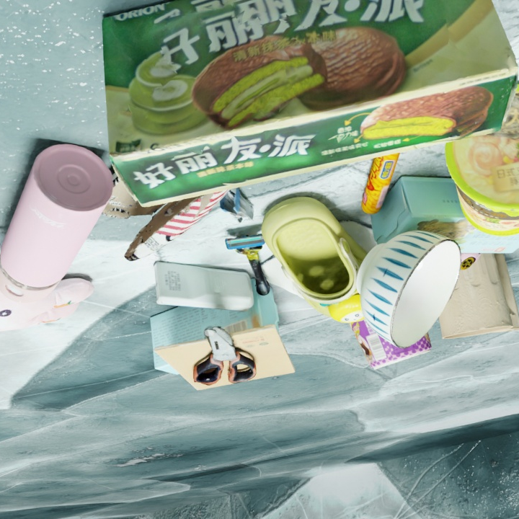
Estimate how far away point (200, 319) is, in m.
0.84
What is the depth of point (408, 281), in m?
0.62
